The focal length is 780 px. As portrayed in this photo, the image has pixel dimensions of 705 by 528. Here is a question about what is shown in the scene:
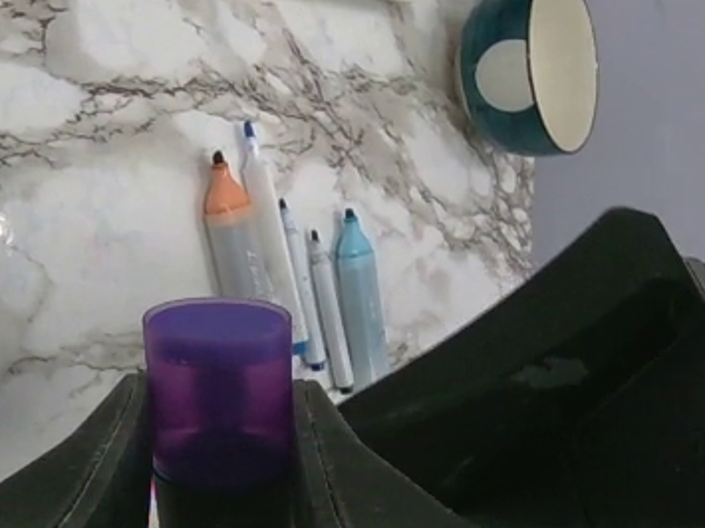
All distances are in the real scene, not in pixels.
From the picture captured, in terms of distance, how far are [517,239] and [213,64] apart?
31.8cm

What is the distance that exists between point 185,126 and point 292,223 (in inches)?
3.00

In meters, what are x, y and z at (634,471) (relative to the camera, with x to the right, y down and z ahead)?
(0.054, 0.041, 0.157)

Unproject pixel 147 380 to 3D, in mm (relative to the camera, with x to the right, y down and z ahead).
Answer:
(-37, 21, 135)

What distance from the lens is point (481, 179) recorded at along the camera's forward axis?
0.551 m

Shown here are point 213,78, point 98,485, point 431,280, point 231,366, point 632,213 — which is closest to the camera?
point 98,485

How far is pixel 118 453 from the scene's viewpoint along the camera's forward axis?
0.101 meters

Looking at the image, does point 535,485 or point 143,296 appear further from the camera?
point 143,296

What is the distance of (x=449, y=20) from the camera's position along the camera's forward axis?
0.517 meters

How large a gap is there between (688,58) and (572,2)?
0.146m

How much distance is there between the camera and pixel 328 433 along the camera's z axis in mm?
112

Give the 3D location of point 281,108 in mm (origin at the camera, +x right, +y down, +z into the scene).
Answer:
(-36, -75, 380)

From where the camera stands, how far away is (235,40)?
35.5 centimetres

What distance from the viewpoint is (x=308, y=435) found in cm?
11.1

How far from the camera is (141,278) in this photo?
30.8cm

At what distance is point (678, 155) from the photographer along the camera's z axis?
0.614m

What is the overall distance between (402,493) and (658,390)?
8.4 centimetres

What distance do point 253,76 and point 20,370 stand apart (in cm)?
17.6

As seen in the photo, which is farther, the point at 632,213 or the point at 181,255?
the point at 181,255

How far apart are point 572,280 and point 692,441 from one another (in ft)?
0.120

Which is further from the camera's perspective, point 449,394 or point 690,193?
point 690,193

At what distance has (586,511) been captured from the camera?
16.5 cm

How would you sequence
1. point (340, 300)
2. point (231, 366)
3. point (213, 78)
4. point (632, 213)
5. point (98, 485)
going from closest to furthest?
point (98, 485)
point (231, 366)
point (632, 213)
point (213, 78)
point (340, 300)
